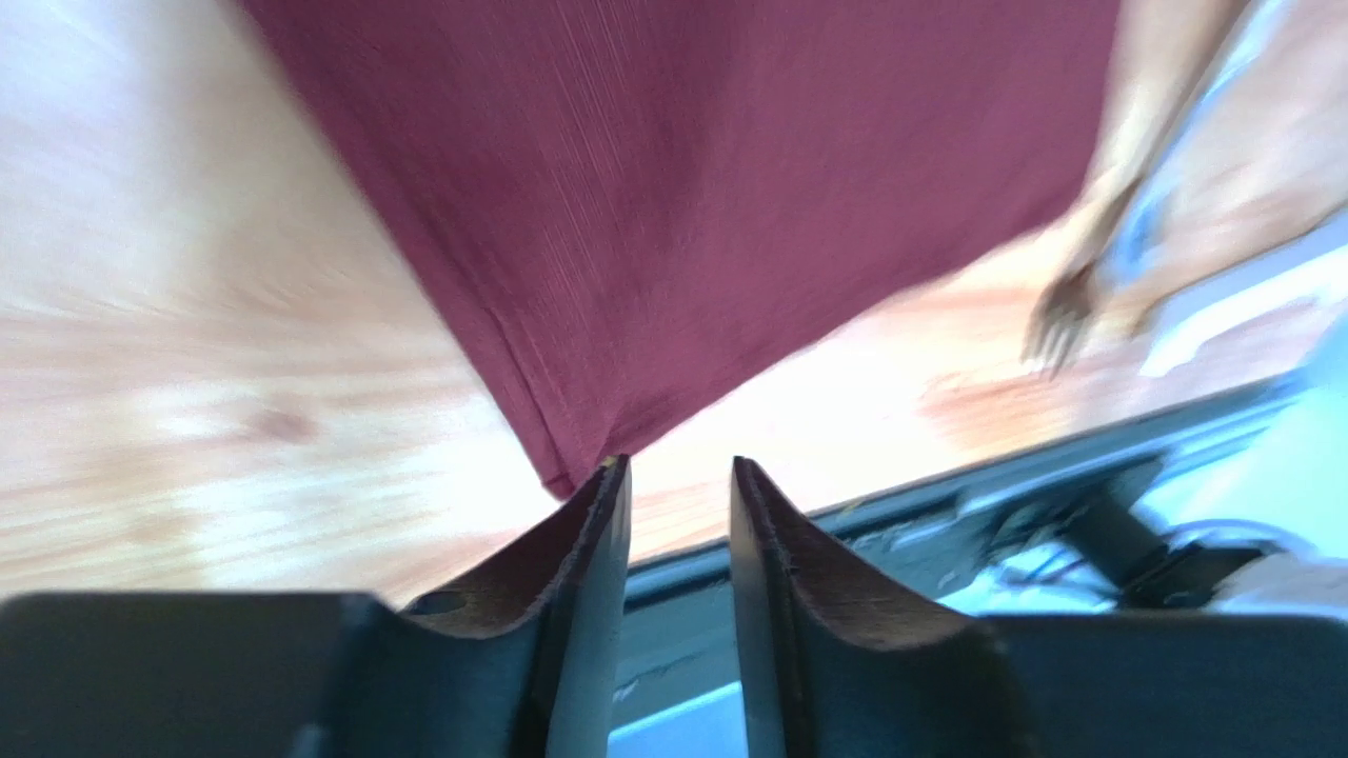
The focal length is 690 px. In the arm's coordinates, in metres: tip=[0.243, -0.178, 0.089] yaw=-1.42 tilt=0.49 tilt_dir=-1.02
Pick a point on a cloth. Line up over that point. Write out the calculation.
Cloth: pixel (667, 175)
Going straight down, the gripper lands at: (558, 285)
Offset right in the picture ≈ 0.037 m
Offset up in the picture ≈ 0.029 m
Picture right, in the arm's axes = (cos(yaw), sin(yaw)) = (cos(-1.42), sin(-1.42)) = (0.150, -0.989)
Picture up, in the arm's axes = (-sin(yaw), cos(yaw)) = (0.989, 0.150)
Move = offset right · picture right + offset up · picture up = 0.037 · (0.150, -0.989) + 0.029 · (0.989, 0.150) = (0.034, -0.032) m
Goal = tip + move = (0.243, -0.178) + (0.034, -0.032) = (0.277, -0.210) m
Length of the move = √(0.034² + (-0.032)²) = 0.047 m
Already lined up (within 0.02 m)? 0.047 ≥ 0.02, so no
